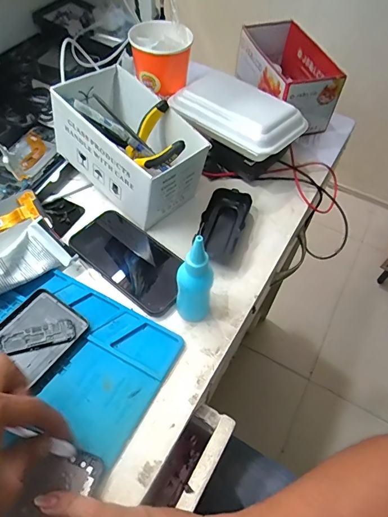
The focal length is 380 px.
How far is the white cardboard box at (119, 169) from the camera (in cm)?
48.1
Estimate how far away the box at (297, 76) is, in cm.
61.0
